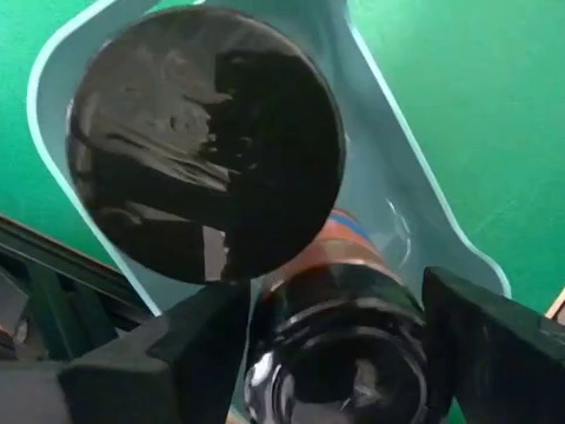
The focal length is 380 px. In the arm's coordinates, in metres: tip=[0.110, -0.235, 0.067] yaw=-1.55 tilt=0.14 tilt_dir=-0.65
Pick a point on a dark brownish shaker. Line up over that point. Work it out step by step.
Dark brownish shaker: pixel (338, 309)
Going straight down, the gripper lands at: (338, 282)
Offset right in the picture ≈ -0.006 m
Offset up in the picture ≈ 0.008 m (measured in the arm's xy plane; from this camera angle, the point appears below the landing spot)
Picture right, in the arm's axes = (cos(yaw), sin(yaw)) = (cos(-1.55), sin(-1.55)) = (0.021, -1.000)
Picture up, in the arm's axes = (-sin(yaw), cos(yaw)) = (1.000, 0.021)
Move = offset right * picture right + offset up * picture up = -0.006 * (0.021, -1.000) + 0.008 * (1.000, 0.021) = (0.008, 0.006) m
New position = tip + move = (0.110, -0.235) + (0.008, 0.006) = (0.118, -0.229) m
Length of the move = sqrt(0.008^2 + 0.006^2) = 0.010 m
Lined up already (within 0.02 m)? 0.010 < 0.02, so yes
